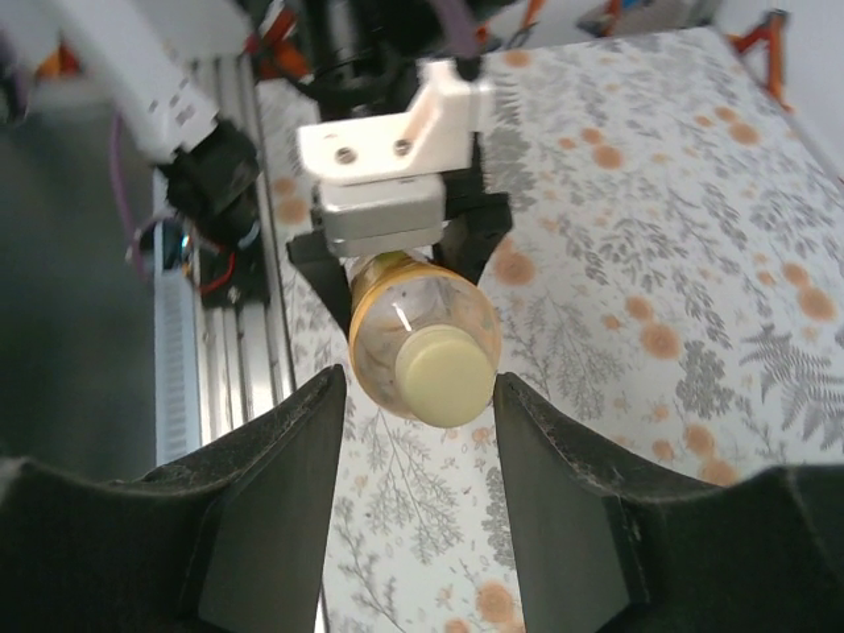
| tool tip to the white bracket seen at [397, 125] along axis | 9 centimetres. |
